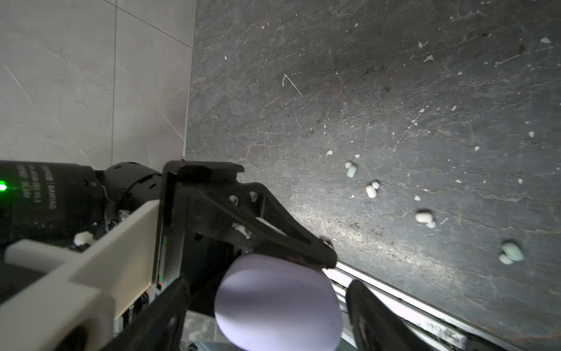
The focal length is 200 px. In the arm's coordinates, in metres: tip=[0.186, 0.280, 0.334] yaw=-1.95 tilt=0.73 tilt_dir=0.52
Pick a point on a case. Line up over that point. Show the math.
Case: at (278, 300)
Where the gripper would land: (266, 288)
Offset right in the picture ≈ 0.007 m
Offset up in the picture ≈ -0.002 m
Picture right, in the arm's axes = (cos(yaw), sin(yaw)) = (cos(-1.95), sin(-1.95)) = (-0.370, -0.929)
Picture up, in the arm's axes = (-sin(yaw), cos(yaw)) = (0.929, -0.370)
Move = offset right × picture right + offset up × picture up = 0.007 × (-0.370, -0.929) + (-0.002) × (0.929, -0.370) = (-0.004, -0.006) m
New position = tip + move = (0.186, 0.280) + (-0.004, -0.006) = (0.182, 0.274) m
Distance to move = √((-0.004)² + (-0.006)²) = 0.007 m
Lined up before the move (within 0.02 m)? 0.007 < 0.02, so yes
